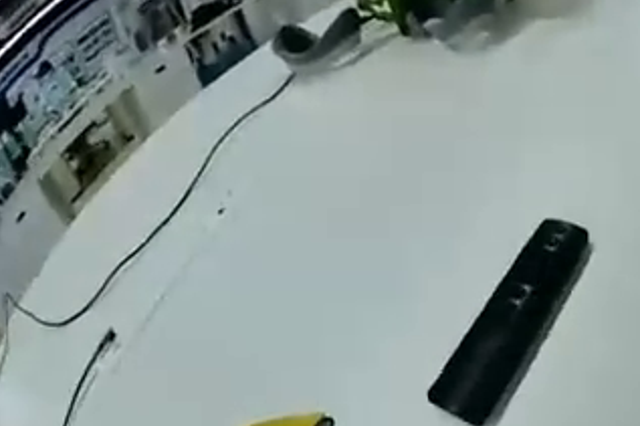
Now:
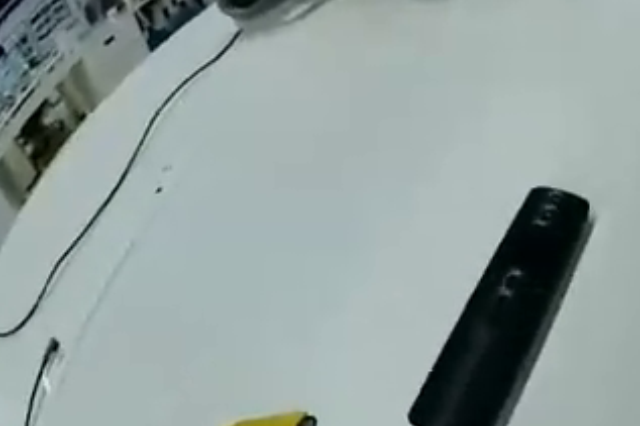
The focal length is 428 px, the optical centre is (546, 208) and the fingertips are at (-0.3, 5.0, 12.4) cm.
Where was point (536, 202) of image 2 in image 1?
[544, 231]
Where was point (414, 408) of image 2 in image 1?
[434, 387]
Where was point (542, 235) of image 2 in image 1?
[548, 257]
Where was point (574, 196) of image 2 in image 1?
[576, 227]
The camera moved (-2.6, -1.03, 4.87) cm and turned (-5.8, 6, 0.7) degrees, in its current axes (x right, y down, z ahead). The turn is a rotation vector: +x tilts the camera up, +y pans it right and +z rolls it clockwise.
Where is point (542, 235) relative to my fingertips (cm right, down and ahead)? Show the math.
Match in image 1: (548, 257)
Lens distortion: small
With the camera's turn undone = (548, 257) rotated by (5.8, -6, -0.7) degrees = (503, 214)
Parallax in x = 503 - 542 = -39 px
Pixels from centre = 503 - 546 = -43 px
Depth = (focal length * move right - pixels from centre * move ahead) / parallax = (428 * (-2.6) - (-43) * 4.87) / (-39) = (-1112.8 - (-209.41)) / (-39) = -903.39 / (-39) = 23.2 cm
Right of the camera = (x - centre x) * depth / focal length = (542 - 546) * 23.2 / 428 = -0.2 cm
Down from the camera = (y - centre y) * depth / focal length = (235 - 208) * 23.2 / 428 = 1.5 cm
Offset = (right, down, depth) - fingertips = (-0.2, 1.5, 23.2) - (-0.3, 5.0, 12.4) = (0.1, -3.5, 10.8) cm
Would the fingertips close on that exact spot? no
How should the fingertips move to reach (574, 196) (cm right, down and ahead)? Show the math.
Match in image 1: (576, 227)
Lens distortion: small
With the camera's turn undone = (576, 227) rotated by (5.8, -6, -0.7) degrees = (531, 184)
Parallax in x = 531 - 574 = -43 px
Pixels from centre = 531 - 546 = -15 px
Depth = (focal length * move right - pixels from centre * move ahead) / parallax = (428 * (-2.6) - (-15) * 4.87) / (-43) = (-1112.8 - (-73.05)) / (-43) = -1039.75 / (-43) = 24.2 cm
Right of the camera = (x - centre x) * depth / focal length = (574 - 546) * 24.2 / 428 = 1.6 cm
Down from the camera = (y - centre y) * depth / focal length = (196 - 208) * 24.2 / 428 = -0.7 cm
Offset = (right, down, depth) - fingertips = (1.6, -0.7, 24.2) - (-0.3, 5.0, 12.4) = (1.9, -5.7, 11.8) cm
Would the fingertips close on that exact spot? no
